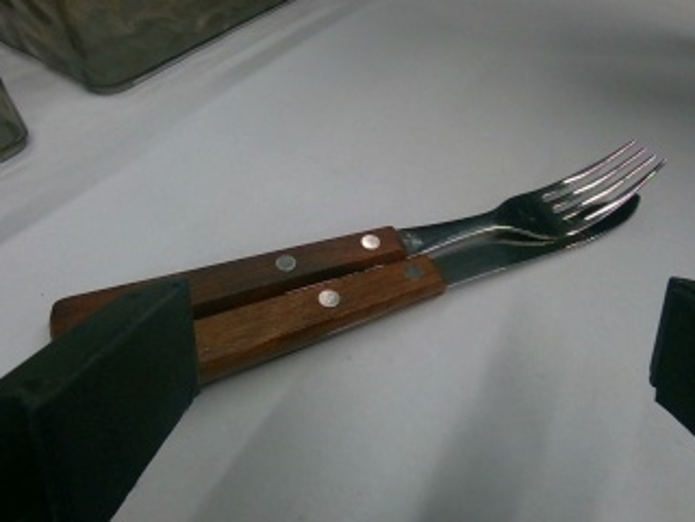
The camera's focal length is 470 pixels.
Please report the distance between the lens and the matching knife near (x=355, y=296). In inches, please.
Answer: approximately 5.2 inches
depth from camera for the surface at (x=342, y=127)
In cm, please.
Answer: approximately 19.8 centimeters
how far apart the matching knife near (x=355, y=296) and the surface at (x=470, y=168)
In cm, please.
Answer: approximately 8.8 centimeters
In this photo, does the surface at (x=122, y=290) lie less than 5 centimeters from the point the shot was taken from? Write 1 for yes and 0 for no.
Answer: 0
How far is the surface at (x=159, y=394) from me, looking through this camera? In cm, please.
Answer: approximately 7.6 centimeters
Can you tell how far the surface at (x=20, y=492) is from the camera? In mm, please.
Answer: approximately 54 millimeters
